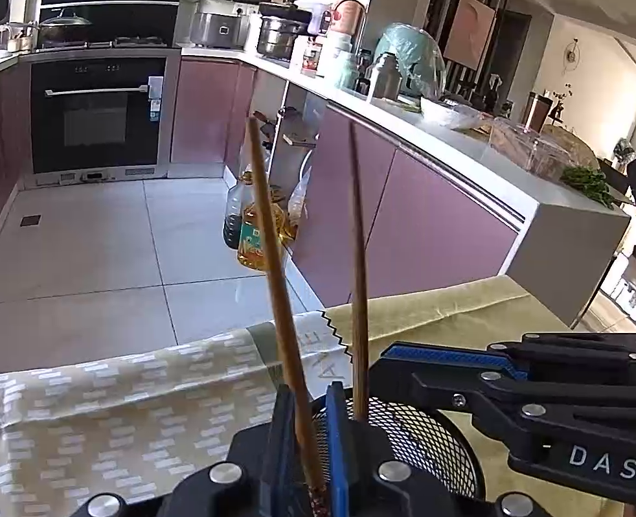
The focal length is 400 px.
patterned tablecloth position in the image: (x=61, y=431)
